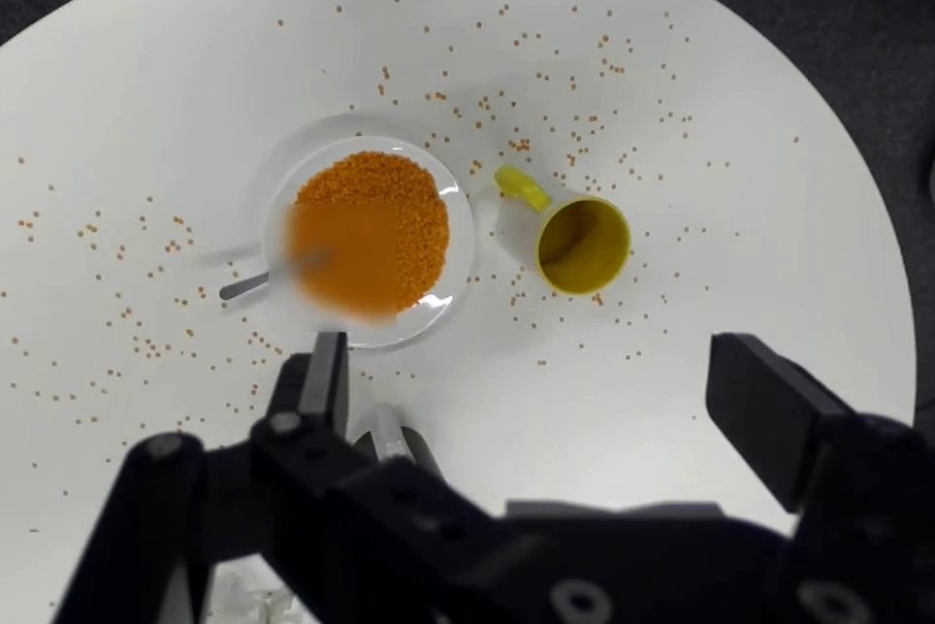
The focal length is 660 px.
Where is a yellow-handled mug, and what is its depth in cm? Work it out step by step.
Location: (565, 234)
Endpoints: (499, 215), (626, 261)
Size in the image = √((626 - 499)² + (261 - 215)²) = 135 px
True size ≈ 11.5 cm
Distance = focal length · true size / size in the image = 660 · 11.5 / 135 = 56.2 cm
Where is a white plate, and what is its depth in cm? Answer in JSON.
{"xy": [424, 314], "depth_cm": 60.8}
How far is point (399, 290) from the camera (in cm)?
59.9
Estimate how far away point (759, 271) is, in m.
0.69
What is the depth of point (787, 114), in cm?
64.4
